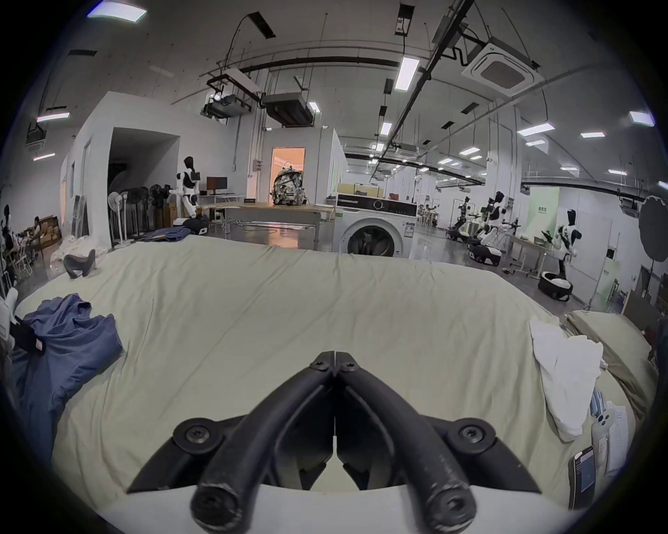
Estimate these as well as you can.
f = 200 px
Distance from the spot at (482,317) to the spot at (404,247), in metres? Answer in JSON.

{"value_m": 1.02}

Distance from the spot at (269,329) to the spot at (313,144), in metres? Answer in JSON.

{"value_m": 6.61}

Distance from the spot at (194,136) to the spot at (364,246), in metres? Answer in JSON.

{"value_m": 5.51}

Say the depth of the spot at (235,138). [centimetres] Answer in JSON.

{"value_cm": 491}

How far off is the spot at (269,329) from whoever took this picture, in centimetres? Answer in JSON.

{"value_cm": 36}

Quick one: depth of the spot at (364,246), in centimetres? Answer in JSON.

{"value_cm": 160}

